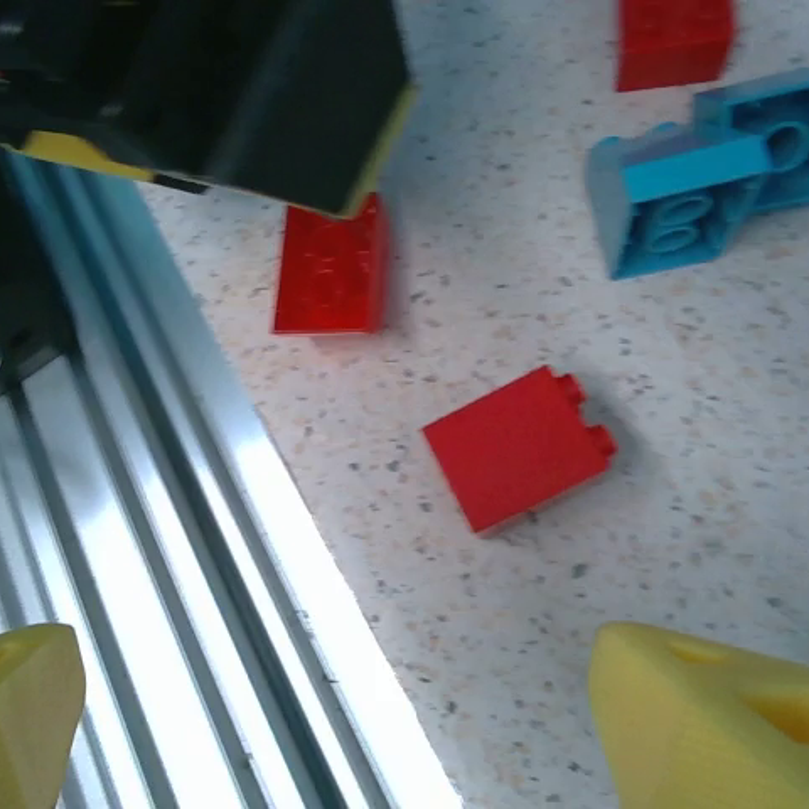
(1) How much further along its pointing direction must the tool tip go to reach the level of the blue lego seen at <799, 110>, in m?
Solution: 0.129 metres
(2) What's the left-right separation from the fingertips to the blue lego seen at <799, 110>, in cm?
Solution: right: 12.8 centimetres
